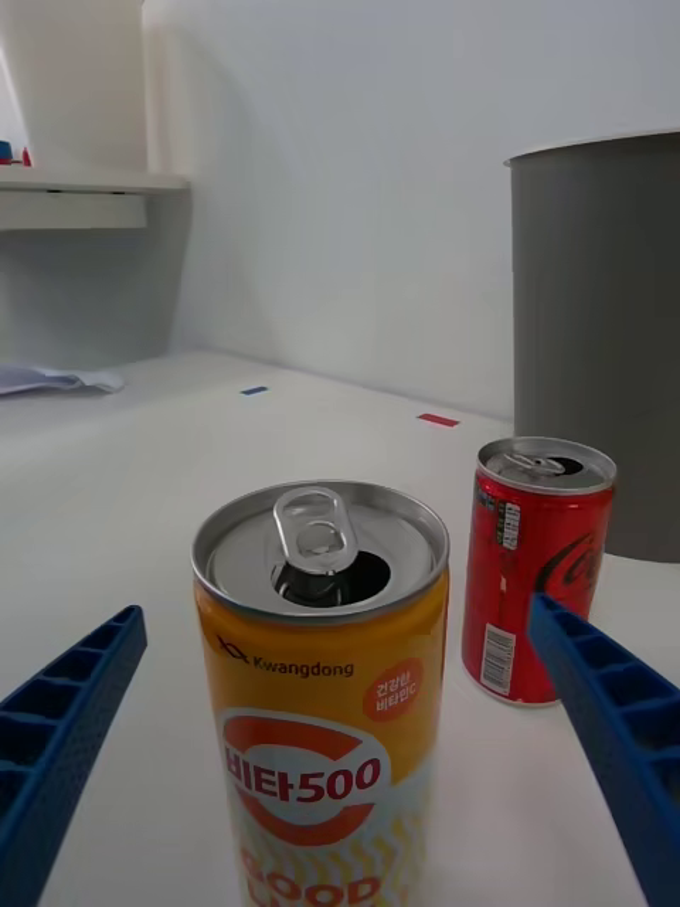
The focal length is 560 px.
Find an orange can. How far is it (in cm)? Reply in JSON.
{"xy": [319, 709], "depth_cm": 9.9}
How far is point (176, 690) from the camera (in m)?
0.252
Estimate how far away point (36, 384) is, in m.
0.717
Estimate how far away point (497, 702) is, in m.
0.240
